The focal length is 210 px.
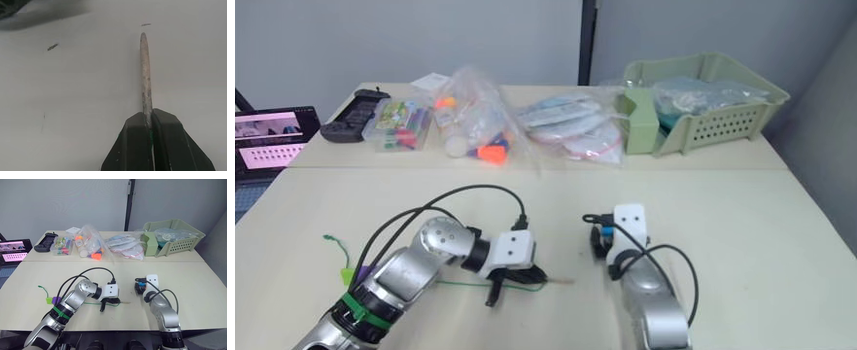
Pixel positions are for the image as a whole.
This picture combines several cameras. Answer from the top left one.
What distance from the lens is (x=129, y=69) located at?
115 mm

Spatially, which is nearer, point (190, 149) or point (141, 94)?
point (190, 149)

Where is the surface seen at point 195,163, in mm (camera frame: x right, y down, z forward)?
(25, 24, 61)

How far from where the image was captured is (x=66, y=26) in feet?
0.466

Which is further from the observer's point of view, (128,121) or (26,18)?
(26,18)

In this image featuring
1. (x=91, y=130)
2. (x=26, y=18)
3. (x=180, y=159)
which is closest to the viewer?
(x=180, y=159)

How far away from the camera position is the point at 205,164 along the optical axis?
0.203 ft

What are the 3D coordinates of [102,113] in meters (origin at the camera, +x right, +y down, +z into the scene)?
(-0.005, 0.014, 0.106)

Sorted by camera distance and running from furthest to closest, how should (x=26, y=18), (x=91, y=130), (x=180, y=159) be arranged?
(x=26, y=18)
(x=91, y=130)
(x=180, y=159)

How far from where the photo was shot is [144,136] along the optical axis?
70mm

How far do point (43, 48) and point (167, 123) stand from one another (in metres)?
0.095

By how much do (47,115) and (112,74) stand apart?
4.1 centimetres

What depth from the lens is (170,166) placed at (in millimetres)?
59

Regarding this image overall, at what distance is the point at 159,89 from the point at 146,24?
46 mm

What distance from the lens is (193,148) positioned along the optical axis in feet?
0.219

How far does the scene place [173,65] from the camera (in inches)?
4.38

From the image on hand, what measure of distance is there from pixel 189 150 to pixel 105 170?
0.089ft

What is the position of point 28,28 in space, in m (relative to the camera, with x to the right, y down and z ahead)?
(-0.056, -0.038, 0.147)

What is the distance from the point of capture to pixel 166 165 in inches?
2.40

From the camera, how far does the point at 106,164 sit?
6.7 cm

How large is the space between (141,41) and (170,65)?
23 millimetres

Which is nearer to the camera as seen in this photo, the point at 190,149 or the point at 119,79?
the point at 190,149
